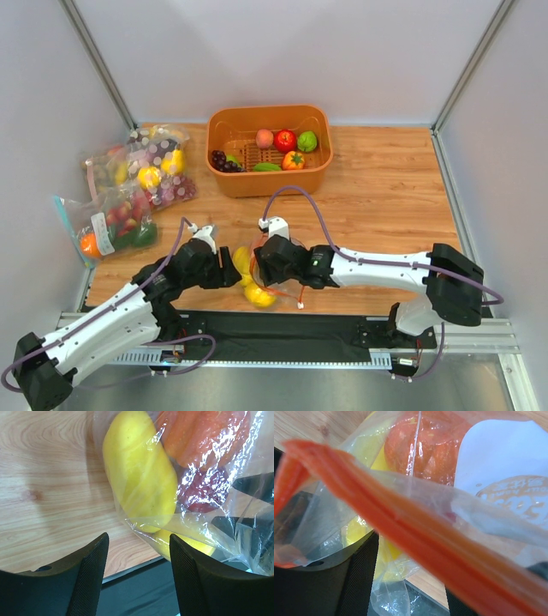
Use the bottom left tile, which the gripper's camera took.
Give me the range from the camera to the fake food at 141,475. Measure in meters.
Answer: About 0.147 m.
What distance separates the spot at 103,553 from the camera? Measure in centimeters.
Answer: I'd estimate 12.4 cm.
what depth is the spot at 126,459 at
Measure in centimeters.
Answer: Close to 14.2 cm.
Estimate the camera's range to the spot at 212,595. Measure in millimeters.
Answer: Around 61 mm.
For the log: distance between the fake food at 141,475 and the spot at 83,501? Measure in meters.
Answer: Straight line: 0.069 m.
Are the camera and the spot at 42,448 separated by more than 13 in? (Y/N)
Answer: N
